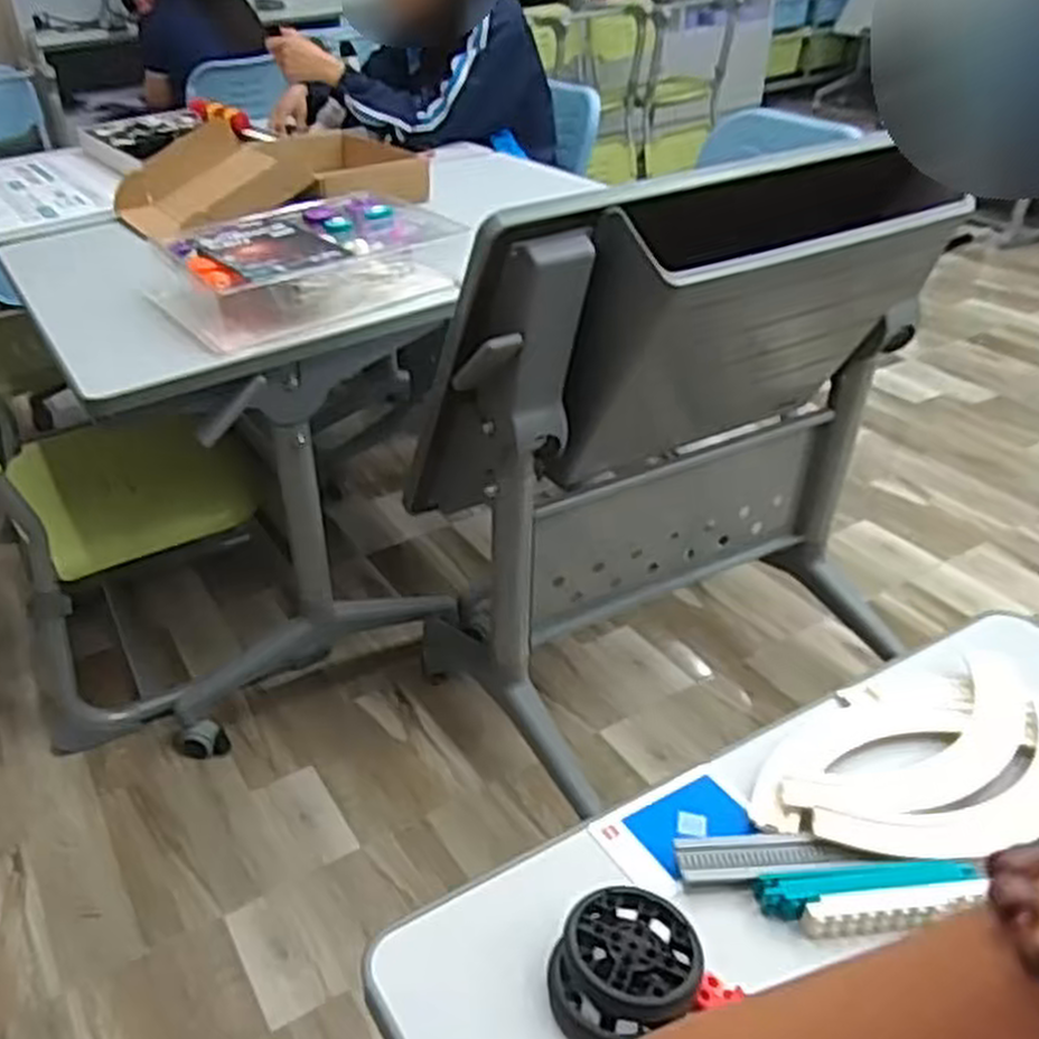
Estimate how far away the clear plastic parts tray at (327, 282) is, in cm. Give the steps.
Opposite edges: (161, 310), (461, 225)
True size ≈ 41.2 cm
Size in the image = sqrt((461 - 161)^2 + (310 - 225)^2) = 312 px
Focal length ≈ 890 px
Depth = focal length * true size / size in the image = 890 * 41.2 / 312 = 117.5 cm
